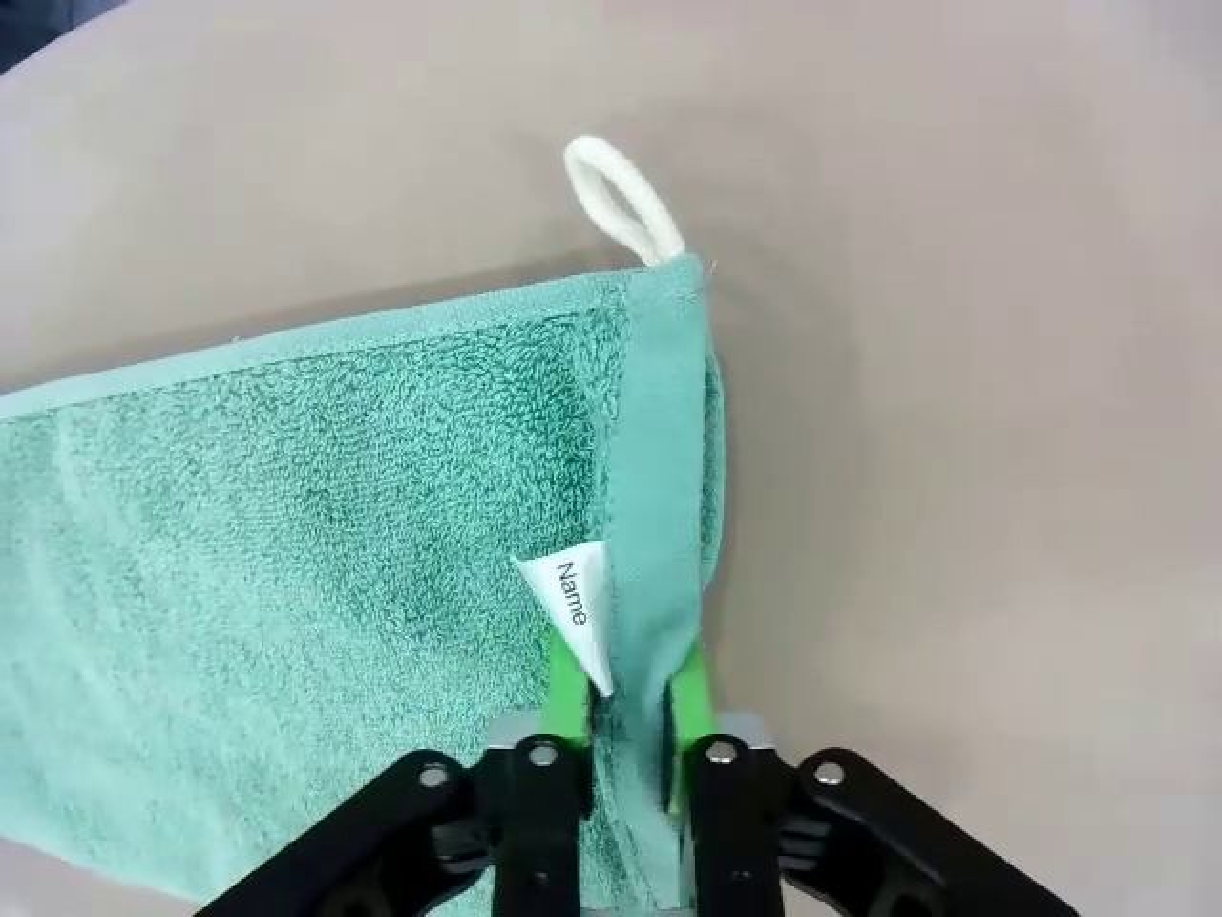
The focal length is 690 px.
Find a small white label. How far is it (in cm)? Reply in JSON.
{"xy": [566, 581], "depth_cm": 12.3}
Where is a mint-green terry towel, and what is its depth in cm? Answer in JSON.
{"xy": [264, 597], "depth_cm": 14.6}
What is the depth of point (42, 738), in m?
0.161
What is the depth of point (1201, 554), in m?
0.146
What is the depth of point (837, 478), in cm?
14.9
